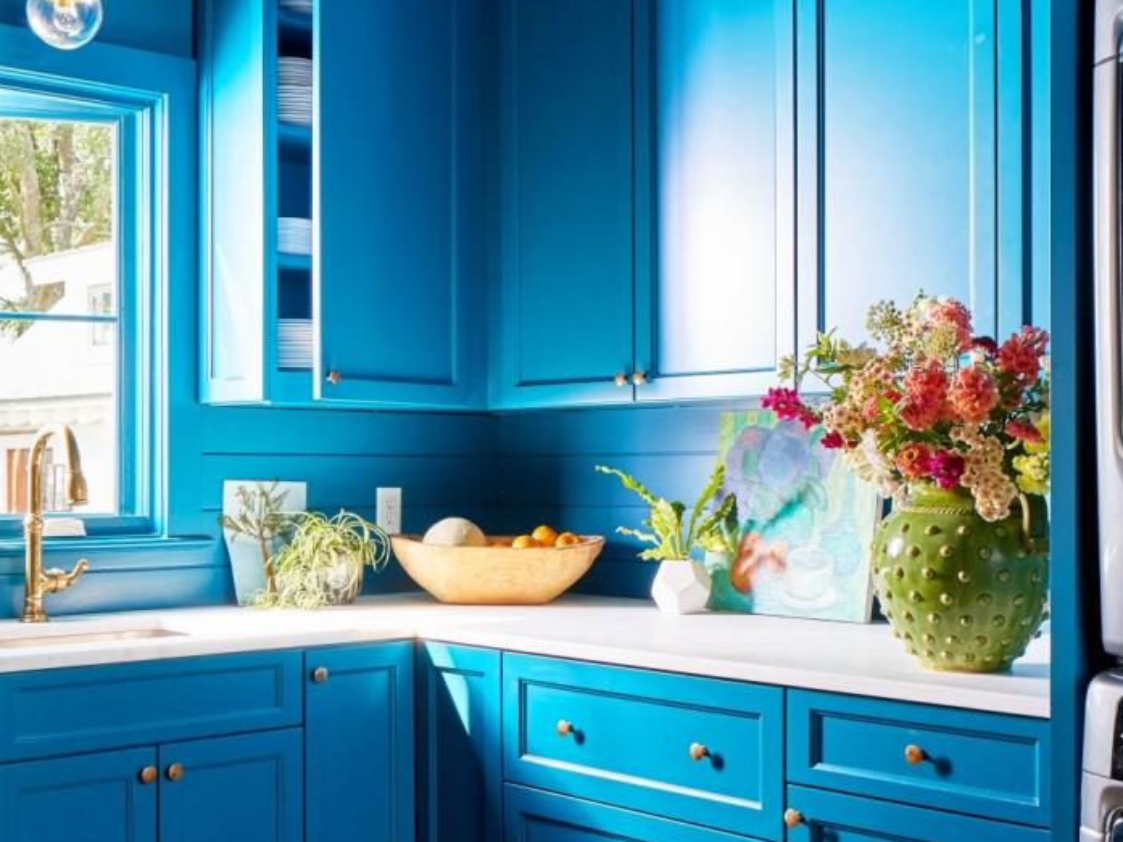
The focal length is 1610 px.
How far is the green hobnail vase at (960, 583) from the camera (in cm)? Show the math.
Edge pixels: (957, 494), (957, 673)
True span: about 25.9 cm
Apparent span = 673 - 494 = 179 px
Distance from the camera = focal length * true span / apparent span = 1610 * 25.9 / 179 = 233.0 cm
